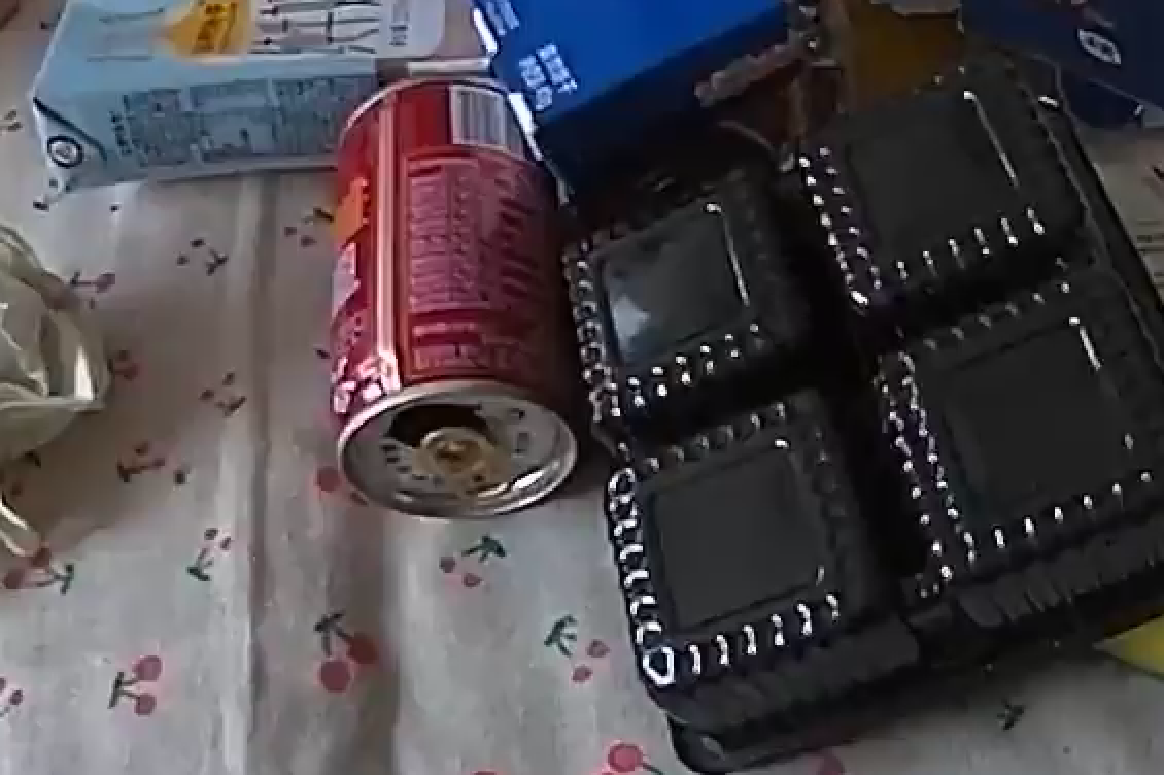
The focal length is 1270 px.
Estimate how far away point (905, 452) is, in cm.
20.0
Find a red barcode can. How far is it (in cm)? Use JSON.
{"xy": [450, 369], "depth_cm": 22.4}
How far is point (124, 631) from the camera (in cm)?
24.3
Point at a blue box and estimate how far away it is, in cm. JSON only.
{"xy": [633, 7], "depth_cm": 24.2}
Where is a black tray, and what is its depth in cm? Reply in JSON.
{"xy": [907, 425], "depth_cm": 20.1}
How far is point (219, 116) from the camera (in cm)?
28.2
